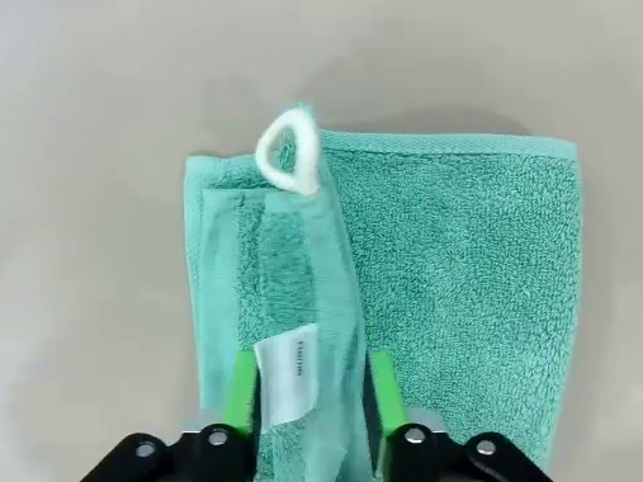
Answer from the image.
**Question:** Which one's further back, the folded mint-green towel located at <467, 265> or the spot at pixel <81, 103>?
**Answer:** the spot at pixel <81, 103>

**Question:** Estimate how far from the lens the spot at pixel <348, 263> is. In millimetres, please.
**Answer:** 155 mm

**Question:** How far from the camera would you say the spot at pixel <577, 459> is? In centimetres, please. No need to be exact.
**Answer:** 20 cm

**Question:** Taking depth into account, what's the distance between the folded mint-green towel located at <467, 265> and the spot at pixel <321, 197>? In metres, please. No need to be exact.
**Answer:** 0.06 m

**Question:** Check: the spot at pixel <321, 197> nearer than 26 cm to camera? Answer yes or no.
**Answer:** yes

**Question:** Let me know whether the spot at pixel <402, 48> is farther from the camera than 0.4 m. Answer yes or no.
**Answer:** no

